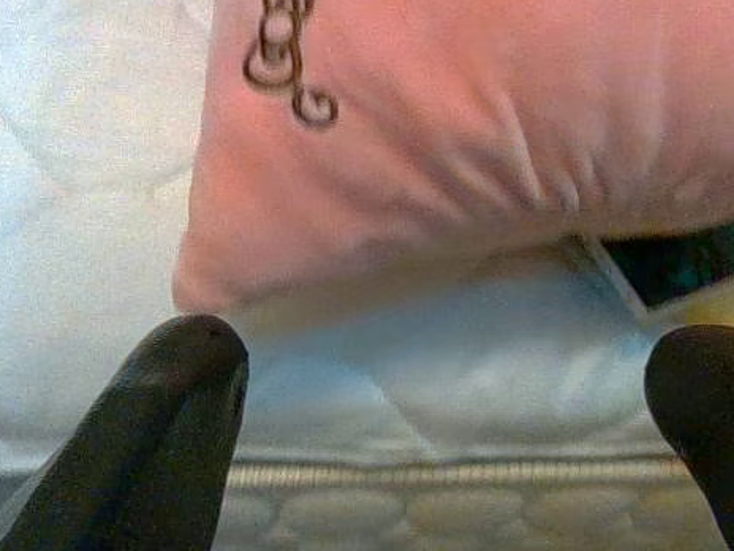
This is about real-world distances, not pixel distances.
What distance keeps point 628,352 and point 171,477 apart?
0.833 ft

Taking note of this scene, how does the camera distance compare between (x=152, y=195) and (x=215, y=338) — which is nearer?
(x=215, y=338)

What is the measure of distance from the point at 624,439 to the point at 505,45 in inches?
8.11

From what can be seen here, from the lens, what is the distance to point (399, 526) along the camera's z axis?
346 mm

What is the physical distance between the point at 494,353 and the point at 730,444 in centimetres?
19.8

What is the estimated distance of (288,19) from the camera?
0.636ft

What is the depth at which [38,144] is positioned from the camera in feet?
0.93

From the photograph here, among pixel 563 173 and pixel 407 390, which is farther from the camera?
pixel 407 390

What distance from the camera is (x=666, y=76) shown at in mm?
178

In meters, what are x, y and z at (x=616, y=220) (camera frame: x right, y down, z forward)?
(0.091, -0.020, 0.230)

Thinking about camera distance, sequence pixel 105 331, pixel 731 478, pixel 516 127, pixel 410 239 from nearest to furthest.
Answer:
1. pixel 731 478
2. pixel 516 127
3. pixel 410 239
4. pixel 105 331

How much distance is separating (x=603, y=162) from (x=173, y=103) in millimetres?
200

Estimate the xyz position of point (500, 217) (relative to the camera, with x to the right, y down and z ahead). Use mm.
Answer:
(44, -19, 211)

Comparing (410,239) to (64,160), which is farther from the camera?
(64,160)

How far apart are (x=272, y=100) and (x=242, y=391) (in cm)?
11.7

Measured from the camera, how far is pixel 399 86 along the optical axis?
0.599 feet

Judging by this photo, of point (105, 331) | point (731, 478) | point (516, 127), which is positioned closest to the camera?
point (731, 478)

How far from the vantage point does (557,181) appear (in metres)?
0.20

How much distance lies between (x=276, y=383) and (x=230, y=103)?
0.12 metres

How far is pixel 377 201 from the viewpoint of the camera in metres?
0.20

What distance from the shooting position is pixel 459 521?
34.1 centimetres

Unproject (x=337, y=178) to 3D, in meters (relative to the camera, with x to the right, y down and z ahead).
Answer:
(-0.008, -0.029, 0.194)

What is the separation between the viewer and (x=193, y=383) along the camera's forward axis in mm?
80
